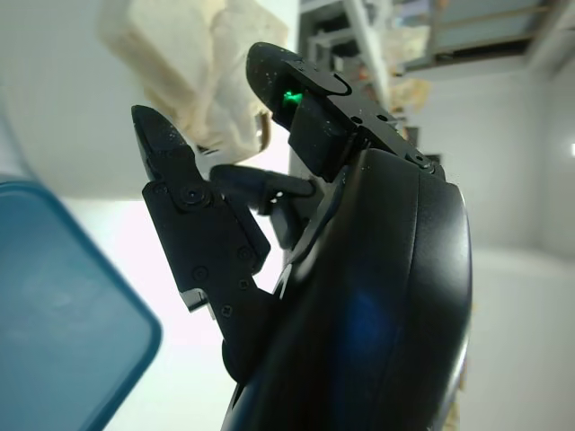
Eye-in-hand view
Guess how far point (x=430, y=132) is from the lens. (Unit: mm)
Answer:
3697 mm
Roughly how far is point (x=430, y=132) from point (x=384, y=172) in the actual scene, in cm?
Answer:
429.9 cm
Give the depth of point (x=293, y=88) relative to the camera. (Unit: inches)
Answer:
4.4 in
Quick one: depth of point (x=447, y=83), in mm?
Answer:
3745 mm
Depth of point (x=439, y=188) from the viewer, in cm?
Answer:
7.2 cm
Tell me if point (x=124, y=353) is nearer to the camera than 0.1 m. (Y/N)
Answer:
N
